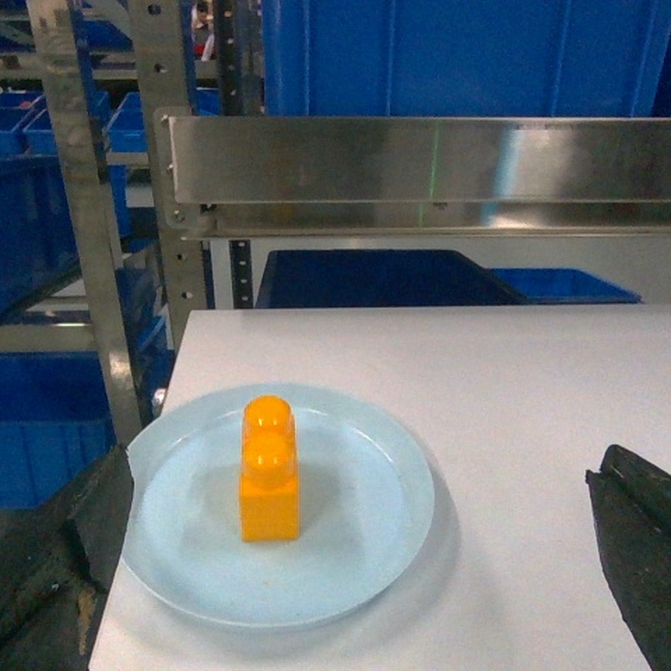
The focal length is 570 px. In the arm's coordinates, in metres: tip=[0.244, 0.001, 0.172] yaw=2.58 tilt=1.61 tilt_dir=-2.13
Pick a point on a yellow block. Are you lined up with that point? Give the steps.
Yellow block: pixel (267, 469)
Going straight down, the gripper lands: below the image
Gap right in the image: about -0.028 m
Gap up in the image: about 0.142 m
Image right, in the arm's axes = (cos(yaw), sin(yaw)) = (cos(2.58), sin(2.58)) = (-0.846, 0.533)
Image up, in the arm's axes = (-sin(yaw), cos(yaw)) = (-0.533, -0.846)
Move = gap right * image right + gap up * image up = -0.028 * (-0.846, 0.533) + 0.142 * (-0.533, -0.846) = (-0.052, -0.135) m
New position = tip + move = (0.244, 0.001) + (-0.052, -0.135) = (0.192, -0.134) m
Distance to move = sqrt((-0.052)^2 + (-0.135)^2) = 0.145 m
Lined up (within 0.02 m)? 0.145 >= 0.02, so no
